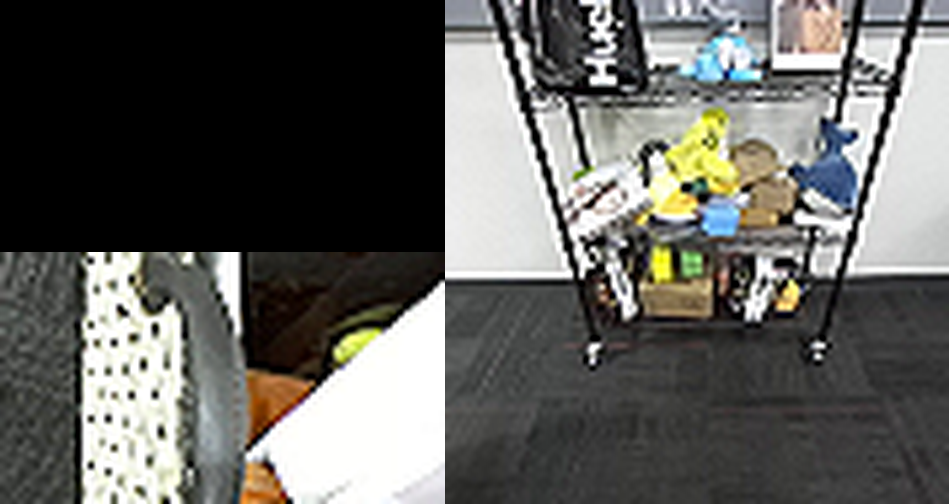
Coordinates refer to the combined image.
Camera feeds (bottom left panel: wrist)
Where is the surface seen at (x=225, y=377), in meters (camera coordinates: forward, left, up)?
(0.143, 0.000, 0.000)

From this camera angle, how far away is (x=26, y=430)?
0.322 m

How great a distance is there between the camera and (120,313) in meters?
0.274

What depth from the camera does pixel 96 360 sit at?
308mm

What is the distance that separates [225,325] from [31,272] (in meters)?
0.219

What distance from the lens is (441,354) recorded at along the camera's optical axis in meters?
0.216

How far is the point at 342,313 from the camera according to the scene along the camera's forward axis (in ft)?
0.901

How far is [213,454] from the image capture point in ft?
0.452

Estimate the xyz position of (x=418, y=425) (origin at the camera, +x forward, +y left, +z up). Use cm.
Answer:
(22.0, -7.7, -1.9)

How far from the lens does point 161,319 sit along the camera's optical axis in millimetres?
226

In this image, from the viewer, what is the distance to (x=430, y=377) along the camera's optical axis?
0.716ft

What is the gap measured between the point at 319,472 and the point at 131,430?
90 millimetres

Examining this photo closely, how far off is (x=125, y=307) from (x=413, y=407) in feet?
0.463

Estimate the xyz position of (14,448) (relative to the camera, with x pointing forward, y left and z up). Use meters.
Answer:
(0.318, 0.132, -0.044)

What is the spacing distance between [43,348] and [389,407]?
0.213 metres

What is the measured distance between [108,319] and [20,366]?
78mm

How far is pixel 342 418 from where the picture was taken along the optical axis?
23.0 cm
